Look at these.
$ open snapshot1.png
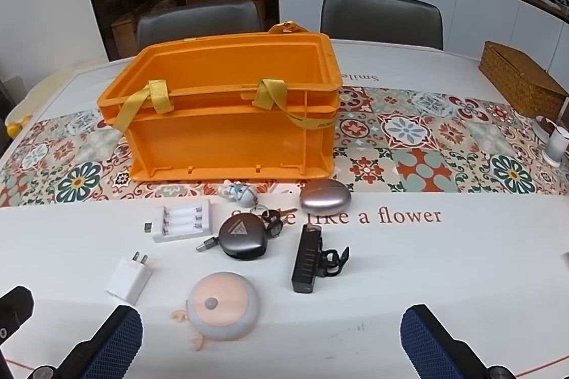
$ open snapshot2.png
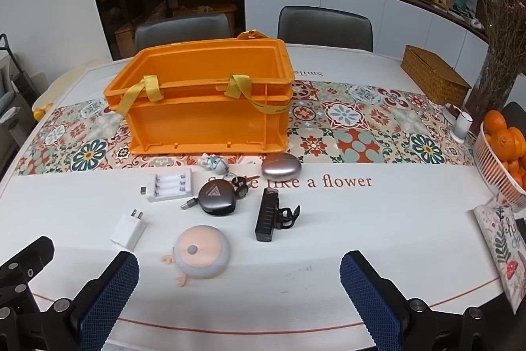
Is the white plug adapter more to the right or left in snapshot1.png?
left
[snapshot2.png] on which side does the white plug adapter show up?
left
